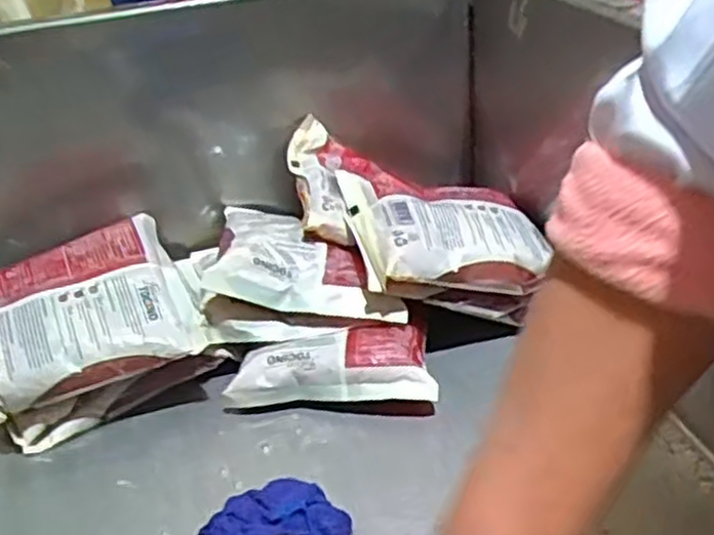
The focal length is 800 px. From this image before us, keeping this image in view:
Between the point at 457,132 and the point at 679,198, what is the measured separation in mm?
516

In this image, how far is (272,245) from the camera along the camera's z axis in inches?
23.40

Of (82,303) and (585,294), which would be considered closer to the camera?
(585,294)

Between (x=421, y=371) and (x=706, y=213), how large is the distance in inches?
11.07

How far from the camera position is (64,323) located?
53.7cm

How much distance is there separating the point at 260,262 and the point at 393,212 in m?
0.104

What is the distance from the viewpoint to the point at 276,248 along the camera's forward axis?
0.594m

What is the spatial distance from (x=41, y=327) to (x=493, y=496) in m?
0.341

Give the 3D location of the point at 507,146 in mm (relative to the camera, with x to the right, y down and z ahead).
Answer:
(132, -107, 707)

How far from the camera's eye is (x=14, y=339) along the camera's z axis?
52.5 centimetres

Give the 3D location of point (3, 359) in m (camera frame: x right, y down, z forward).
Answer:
(-0.231, 0.060, 0.517)

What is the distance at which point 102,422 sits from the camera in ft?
1.816

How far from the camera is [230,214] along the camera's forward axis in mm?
671

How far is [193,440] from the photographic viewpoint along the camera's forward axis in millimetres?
538

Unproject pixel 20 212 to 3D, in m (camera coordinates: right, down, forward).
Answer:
(-0.309, -0.050, 0.726)

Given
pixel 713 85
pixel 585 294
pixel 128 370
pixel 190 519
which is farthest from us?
pixel 128 370

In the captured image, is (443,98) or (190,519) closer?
(190,519)

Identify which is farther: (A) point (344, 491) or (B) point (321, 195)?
(B) point (321, 195)

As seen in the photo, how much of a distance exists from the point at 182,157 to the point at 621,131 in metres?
0.529

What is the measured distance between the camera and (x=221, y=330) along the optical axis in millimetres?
576

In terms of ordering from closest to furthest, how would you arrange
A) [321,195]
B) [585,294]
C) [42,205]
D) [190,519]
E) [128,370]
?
[585,294], [190,519], [128,370], [321,195], [42,205]

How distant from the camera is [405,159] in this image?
0.776 meters

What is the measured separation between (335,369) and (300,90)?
35.7 cm
